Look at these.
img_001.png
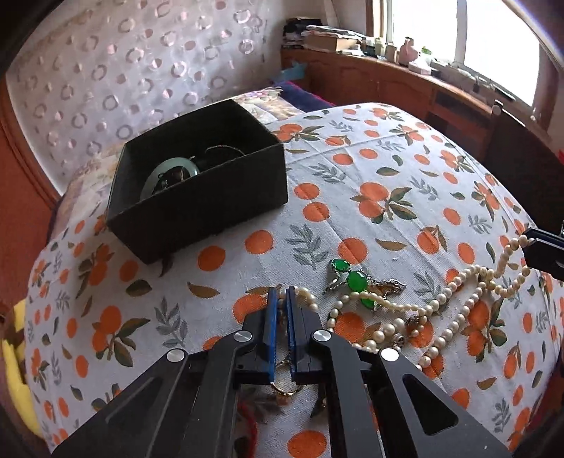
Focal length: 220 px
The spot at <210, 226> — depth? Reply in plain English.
It's roughly 0.152 metres from the lens.

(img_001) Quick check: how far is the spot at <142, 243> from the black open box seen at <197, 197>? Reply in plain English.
roughly 0.055 metres

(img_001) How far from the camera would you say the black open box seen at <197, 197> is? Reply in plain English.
Somewhere near 0.126 metres.

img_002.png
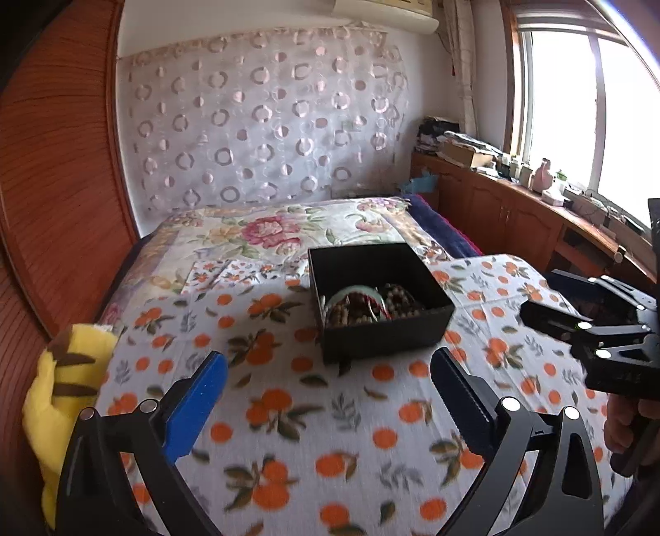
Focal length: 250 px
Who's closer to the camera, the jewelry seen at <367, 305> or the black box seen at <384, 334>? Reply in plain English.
Closer: the black box

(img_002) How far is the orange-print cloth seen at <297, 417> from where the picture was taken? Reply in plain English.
I'd say 0.191 metres.

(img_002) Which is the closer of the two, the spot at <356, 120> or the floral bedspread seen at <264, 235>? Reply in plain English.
The floral bedspread seen at <264, 235> is closer to the camera.

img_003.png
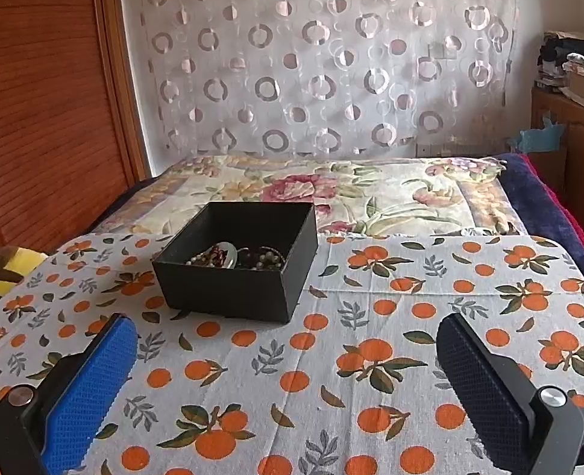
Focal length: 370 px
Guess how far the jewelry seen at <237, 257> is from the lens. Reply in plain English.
Close to 0.371 metres.

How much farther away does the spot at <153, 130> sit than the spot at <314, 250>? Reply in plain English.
It's 1.907 metres farther away.

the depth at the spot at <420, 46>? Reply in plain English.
Estimated at 1.789 metres.

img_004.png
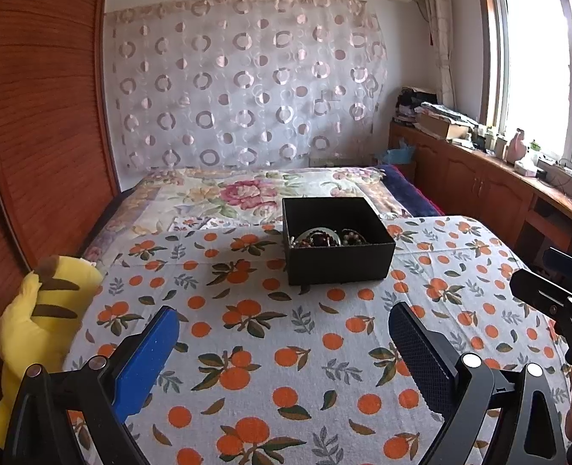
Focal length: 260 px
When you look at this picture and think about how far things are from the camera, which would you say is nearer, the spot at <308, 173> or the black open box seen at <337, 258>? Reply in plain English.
Pretty sure it's the black open box seen at <337, 258>.

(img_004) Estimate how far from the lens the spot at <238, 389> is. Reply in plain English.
I'd estimate 0.197 metres.

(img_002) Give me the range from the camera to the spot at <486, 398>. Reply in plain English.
Depth: 0.066 metres.

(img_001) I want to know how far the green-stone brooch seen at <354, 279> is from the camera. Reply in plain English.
0.128 metres.

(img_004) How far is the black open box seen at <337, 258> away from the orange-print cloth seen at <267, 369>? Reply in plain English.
0.143 metres

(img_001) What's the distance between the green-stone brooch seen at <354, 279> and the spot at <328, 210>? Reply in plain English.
Around 0.063 metres.

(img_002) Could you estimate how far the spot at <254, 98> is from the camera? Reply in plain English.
Roughly 1.479 metres.

